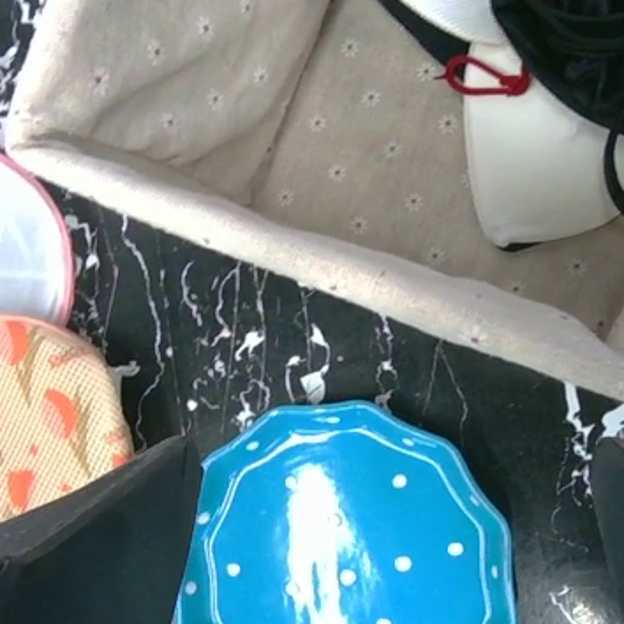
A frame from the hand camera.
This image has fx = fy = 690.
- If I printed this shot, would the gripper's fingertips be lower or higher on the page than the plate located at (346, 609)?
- higher
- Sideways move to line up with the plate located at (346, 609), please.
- 27 millimetres left
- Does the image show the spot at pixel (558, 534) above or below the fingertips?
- below
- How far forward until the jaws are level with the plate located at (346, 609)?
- 62 millimetres
